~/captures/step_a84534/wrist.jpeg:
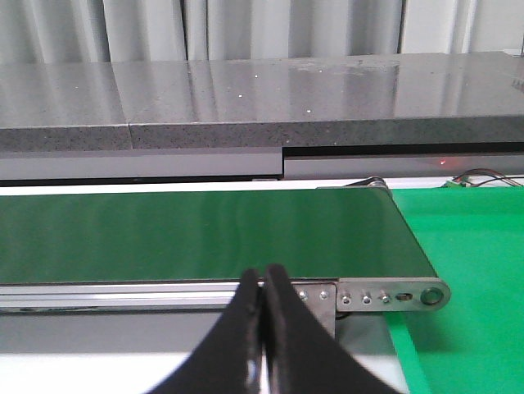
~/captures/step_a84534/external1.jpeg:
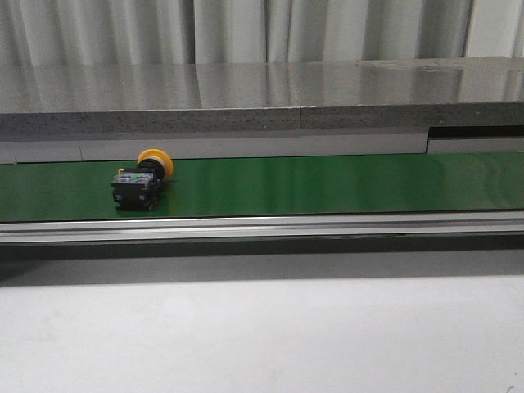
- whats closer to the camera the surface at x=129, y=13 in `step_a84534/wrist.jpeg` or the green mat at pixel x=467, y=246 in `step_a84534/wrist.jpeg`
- the green mat at pixel x=467, y=246 in `step_a84534/wrist.jpeg`
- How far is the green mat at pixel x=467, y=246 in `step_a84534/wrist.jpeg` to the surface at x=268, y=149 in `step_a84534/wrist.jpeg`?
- about 0.290 m
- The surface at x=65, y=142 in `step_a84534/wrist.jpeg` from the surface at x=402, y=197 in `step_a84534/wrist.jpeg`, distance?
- about 0.471 m
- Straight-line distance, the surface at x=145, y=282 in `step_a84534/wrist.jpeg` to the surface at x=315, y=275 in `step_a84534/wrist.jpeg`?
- about 0.128 m
